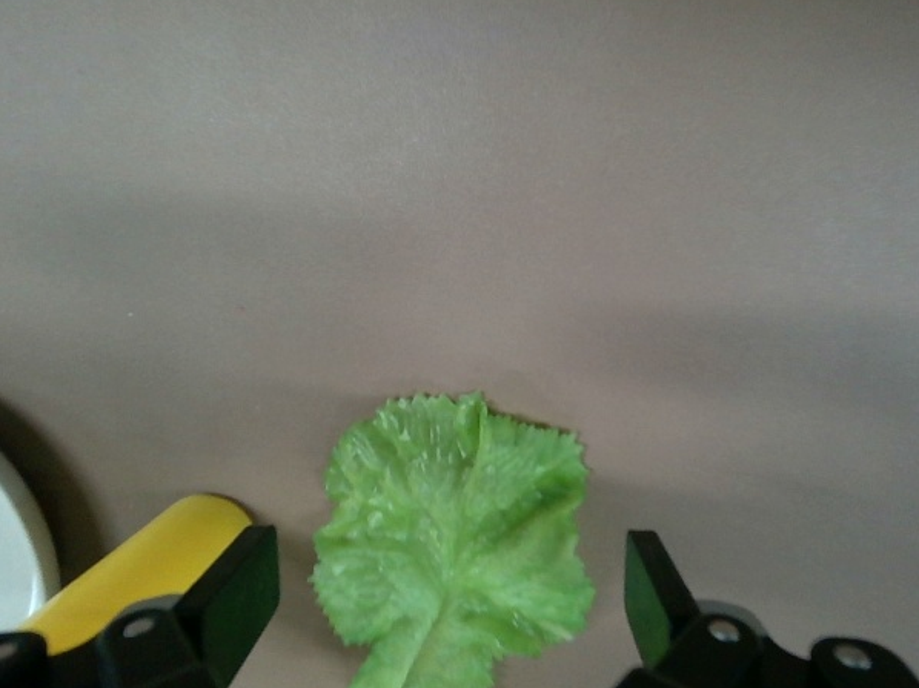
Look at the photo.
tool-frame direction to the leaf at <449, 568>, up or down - down
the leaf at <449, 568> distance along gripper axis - 0.076 m
